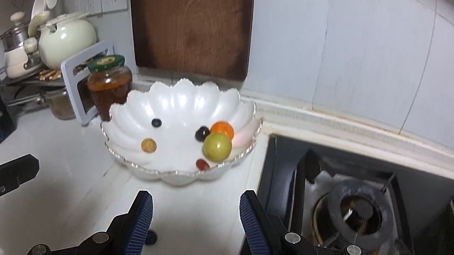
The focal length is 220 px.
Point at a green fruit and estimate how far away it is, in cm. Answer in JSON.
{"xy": [217, 146], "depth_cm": 34.9}
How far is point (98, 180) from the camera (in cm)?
35.2
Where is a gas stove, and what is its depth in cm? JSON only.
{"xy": [354, 186], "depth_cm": 26.1}
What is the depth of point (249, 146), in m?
0.33
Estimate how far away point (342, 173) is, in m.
0.29
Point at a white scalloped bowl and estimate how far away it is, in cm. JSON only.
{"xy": [184, 105], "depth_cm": 48.8}
